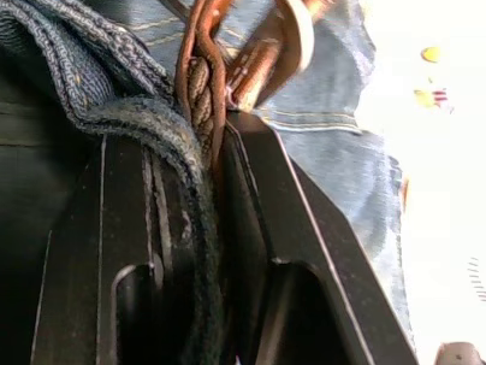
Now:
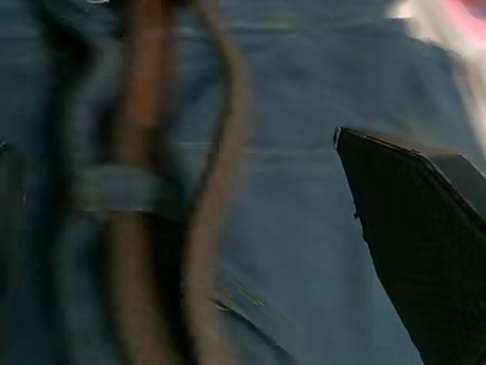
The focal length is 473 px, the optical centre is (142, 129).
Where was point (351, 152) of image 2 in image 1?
on the gripper
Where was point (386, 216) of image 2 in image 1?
on the gripper
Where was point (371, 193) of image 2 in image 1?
on the gripper
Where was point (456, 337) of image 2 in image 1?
on the gripper
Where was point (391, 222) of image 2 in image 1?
on the gripper
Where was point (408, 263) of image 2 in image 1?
on the gripper
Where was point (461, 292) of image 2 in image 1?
on the gripper
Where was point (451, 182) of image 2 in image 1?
on the gripper
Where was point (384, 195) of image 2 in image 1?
on the gripper
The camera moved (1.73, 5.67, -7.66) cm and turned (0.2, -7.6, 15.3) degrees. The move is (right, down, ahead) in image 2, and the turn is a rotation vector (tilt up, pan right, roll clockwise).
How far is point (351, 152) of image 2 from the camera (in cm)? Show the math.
In image 1: it moves with the camera, so can't triangulate
Depth ≈ 9.5 cm
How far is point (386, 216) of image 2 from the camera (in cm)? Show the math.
In image 1: it moves with the camera, so can't triangulate
Depth ≈ 8.4 cm
